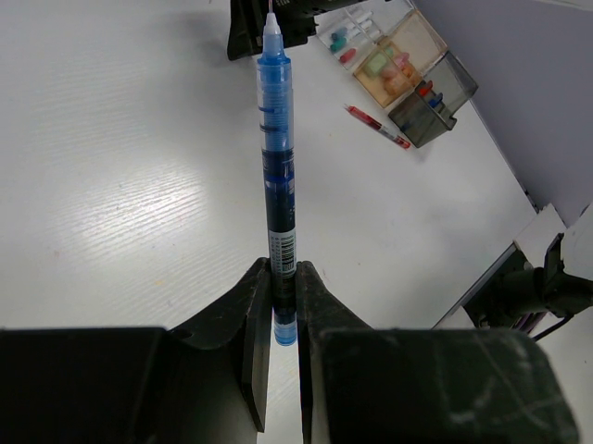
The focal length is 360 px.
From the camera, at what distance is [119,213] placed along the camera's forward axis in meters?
0.321

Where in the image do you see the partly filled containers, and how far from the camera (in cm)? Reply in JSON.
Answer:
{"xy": [428, 38], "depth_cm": 58.0}

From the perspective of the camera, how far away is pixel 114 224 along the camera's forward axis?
31.5cm

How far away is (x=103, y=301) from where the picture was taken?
0.293m

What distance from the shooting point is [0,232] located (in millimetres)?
274

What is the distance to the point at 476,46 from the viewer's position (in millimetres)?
709

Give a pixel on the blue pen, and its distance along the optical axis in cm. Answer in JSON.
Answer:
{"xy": [276, 185], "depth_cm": 10.6}

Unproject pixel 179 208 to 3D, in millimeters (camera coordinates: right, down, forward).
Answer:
(-115, -18, 349)

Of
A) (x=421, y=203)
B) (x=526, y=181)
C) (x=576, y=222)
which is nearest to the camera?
(x=576, y=222)

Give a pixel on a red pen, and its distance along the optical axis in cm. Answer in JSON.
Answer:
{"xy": [379, 126], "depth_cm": 53.1}

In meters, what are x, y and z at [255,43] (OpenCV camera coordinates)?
(-0.046, -0.194, 0.379)

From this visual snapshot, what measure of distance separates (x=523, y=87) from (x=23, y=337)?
83.4 centimetres

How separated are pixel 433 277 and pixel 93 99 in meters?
0.448

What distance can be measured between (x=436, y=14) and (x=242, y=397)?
866mm

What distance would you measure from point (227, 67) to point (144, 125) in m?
0.136

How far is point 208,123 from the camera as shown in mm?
395

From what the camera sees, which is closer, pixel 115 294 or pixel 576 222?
pixel 115 294

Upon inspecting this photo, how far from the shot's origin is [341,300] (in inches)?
16.03

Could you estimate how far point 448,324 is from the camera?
1.556ft

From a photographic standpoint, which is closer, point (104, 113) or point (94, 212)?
point (94, 212)
